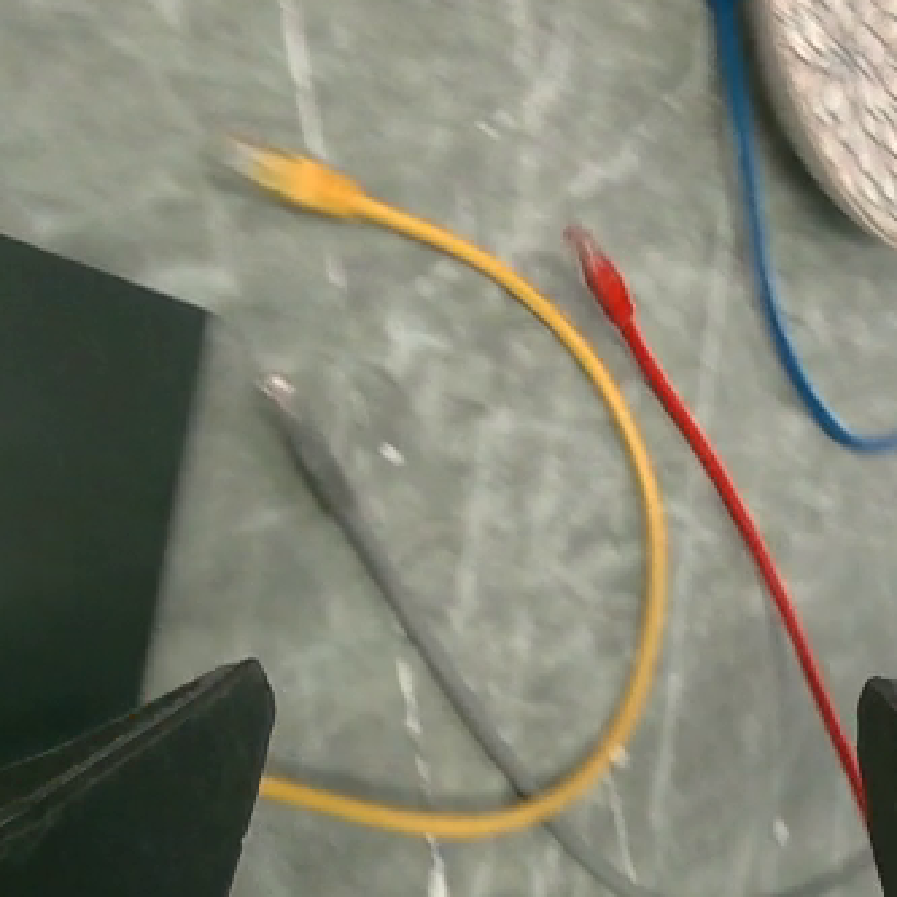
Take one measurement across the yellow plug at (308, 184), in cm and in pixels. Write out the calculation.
Physical span ≈ 4.1 cm
Edges: (226, 157), (367, 204)
Span in the image = sqrt((367 - 226)^2 + (204 - 157)^2) = 149 px
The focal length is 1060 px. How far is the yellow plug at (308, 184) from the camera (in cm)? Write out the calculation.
Distance = focal length * physical span / span in the image = 1060 * 4.1 / 149 = 29.2 cm
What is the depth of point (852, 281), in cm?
51.3
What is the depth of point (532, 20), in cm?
37.4
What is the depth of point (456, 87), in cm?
35.0
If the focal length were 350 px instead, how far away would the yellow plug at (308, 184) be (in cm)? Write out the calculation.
Distance = focal length * physical span / span in the image = 350 * 4.1 / 149 = 9.6 cm
